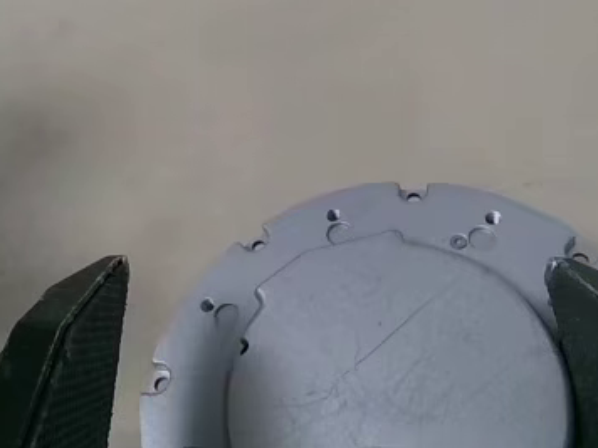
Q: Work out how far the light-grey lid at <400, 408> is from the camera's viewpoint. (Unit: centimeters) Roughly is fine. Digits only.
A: 9
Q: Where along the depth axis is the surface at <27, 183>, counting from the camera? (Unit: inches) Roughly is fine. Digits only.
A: 9
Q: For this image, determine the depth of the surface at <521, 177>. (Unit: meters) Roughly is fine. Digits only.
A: 0.16
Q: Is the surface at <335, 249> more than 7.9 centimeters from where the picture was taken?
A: yes
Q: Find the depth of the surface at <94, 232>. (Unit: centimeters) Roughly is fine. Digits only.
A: 20
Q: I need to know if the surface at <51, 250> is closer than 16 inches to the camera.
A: yes
